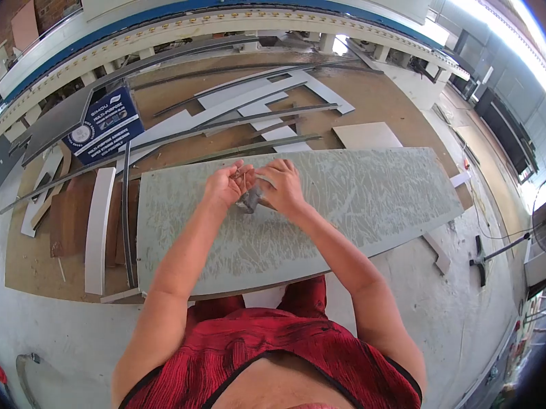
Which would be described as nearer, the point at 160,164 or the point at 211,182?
the point at 211,182

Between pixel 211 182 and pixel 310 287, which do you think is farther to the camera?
pixel 310 287

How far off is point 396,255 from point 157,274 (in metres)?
1.40

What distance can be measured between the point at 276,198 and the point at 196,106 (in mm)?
600

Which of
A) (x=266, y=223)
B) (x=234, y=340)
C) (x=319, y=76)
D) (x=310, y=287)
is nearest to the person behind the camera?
(x=234, y=340)

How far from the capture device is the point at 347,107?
81.1 centimetres

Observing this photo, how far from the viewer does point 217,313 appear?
0.48 m

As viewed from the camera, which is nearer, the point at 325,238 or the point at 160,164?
the point at 325,238

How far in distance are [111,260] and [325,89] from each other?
107.6cm

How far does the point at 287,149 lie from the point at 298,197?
1.014 ft

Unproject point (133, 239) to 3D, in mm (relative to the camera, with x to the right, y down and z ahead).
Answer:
(-385, 103, 485)

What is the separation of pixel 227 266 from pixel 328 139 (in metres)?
0.55

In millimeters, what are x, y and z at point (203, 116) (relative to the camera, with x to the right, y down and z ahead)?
(-256, -324, 697)

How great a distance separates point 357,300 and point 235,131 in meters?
0.65

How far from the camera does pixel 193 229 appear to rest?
35.5cm

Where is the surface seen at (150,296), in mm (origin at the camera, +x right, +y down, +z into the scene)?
(-198, 156, 278)

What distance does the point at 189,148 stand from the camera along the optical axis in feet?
2.19

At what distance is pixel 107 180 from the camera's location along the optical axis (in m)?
0.51

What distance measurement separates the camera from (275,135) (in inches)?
27.22

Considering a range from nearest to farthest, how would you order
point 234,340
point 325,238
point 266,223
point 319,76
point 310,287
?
1. point 234,340
2. point 325,238
3. point 266,223
4. point 310,287
5. point 319,76

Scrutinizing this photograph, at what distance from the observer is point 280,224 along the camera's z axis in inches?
20.77

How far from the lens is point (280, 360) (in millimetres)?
216

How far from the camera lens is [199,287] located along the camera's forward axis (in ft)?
1.41
